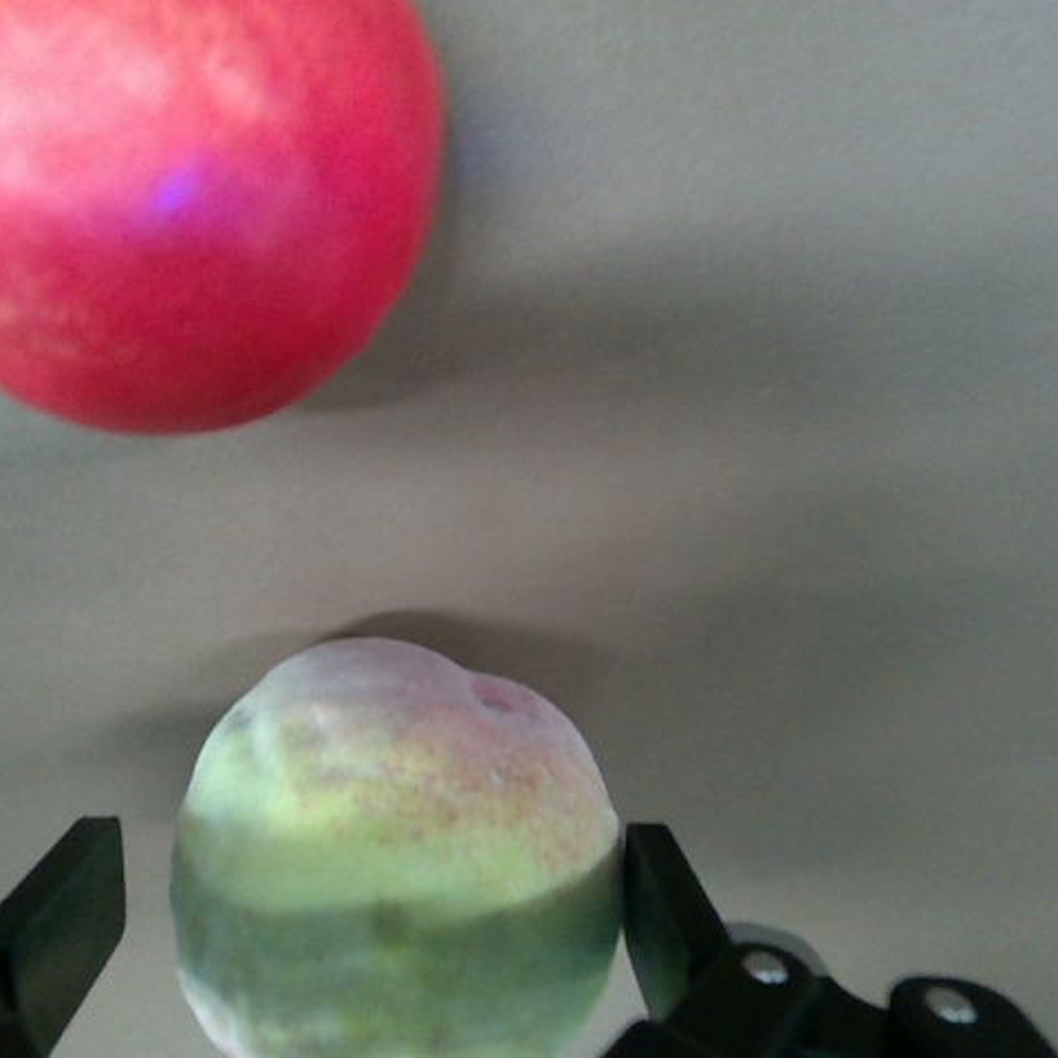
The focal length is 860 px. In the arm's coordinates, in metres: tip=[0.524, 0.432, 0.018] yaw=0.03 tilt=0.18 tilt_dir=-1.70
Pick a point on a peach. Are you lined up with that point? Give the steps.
Peach: pixel (395, 836)
Where the gripper would land: (381, 842)
Error right in the picture: about 0.006 m
Error up in the picture: about 0.026 m
Picture right, in the arm's axes = (cos(yaw), sin(yaw)) = (cos(0.03), sin(0.03)) = (1.000, 0.030)
Picture up, in the arm's axes = (-sin(yaw), cos(yaw)) = (-0.030, 1.000)
Move = error right * picture right + error up * picture up = 0.006 * (1.000, 0.030) + 0.026 * (-0.030, 1.000) = (0.005, 0.026) m
Target = tip + move = (0.524, 0.432) + (0.005, 0.026) = (0.529, 0.458) m
Length of the move = sqrt(0.005^2 + 0.026^2) = 0.026 m
Lined up (within 0.02 m)? 0.026 >= 0.02, so no
